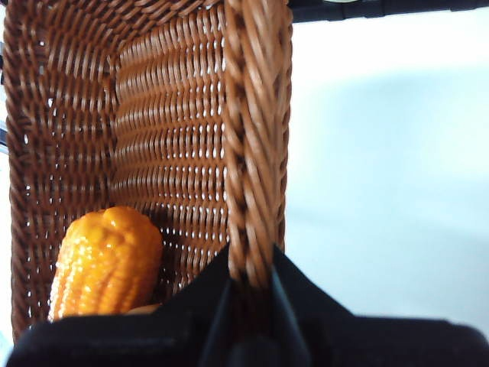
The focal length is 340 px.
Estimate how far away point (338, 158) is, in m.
0.38
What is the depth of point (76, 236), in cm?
17.6
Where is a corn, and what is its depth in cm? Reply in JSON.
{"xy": [107, 264], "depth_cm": 17.0}
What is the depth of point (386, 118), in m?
0.37
